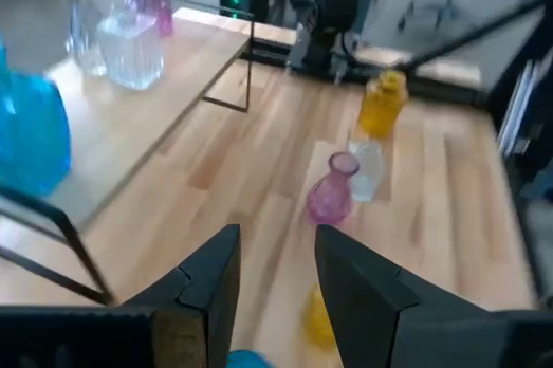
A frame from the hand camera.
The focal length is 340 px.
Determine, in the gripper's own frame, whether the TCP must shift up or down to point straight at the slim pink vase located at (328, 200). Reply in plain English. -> You'd move down.
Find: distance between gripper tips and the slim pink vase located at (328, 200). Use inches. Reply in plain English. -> The gap is 13.5 inches.
